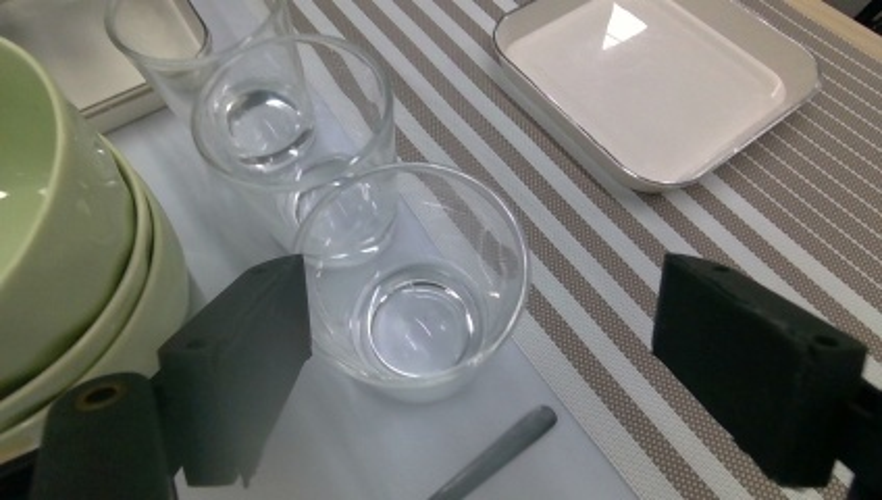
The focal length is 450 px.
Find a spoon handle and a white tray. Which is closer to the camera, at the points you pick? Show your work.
Spoon handle: pixel (500, 446), depth ≈ 19.1 cm
White tray: pixel (656, 84), depth ≈ 27.6 cm
Depths: 19.1 < 27.6
Closer to the camera: spoon handle
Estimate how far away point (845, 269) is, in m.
0.224
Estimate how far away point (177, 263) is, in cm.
18.0
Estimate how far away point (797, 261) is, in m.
0.226
